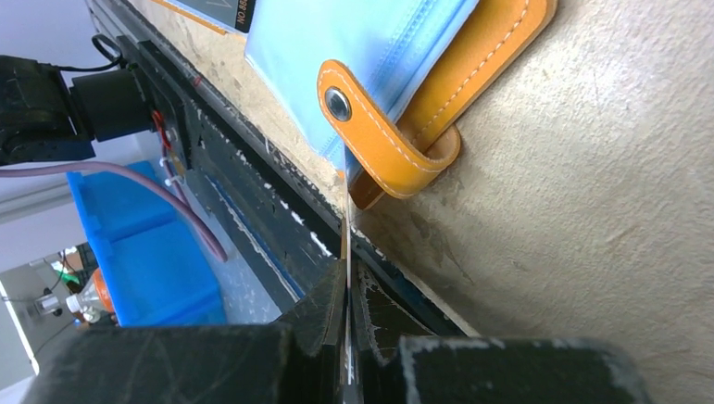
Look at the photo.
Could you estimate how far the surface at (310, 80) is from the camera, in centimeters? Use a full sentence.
Looking through the camera, the surface at (310, 80) is about 13.7 centimeters away.
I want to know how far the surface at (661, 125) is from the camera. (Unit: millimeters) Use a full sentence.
Seen from the camera, the surface at (661, 125) lies at a depth of 70 millimeters.
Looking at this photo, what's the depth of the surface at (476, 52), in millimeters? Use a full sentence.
The surface at (476, 52) is at a depth of 88 millimeters.
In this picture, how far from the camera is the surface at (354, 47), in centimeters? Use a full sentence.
The surface at (354, 47) appears at a camera distance of 11.3 centimeters.
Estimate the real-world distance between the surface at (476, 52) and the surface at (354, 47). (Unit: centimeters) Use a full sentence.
The surface at (476, 52) and the surface at (354, 47) are 3.8 centimeters apart.
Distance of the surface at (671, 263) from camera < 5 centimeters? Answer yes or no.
No
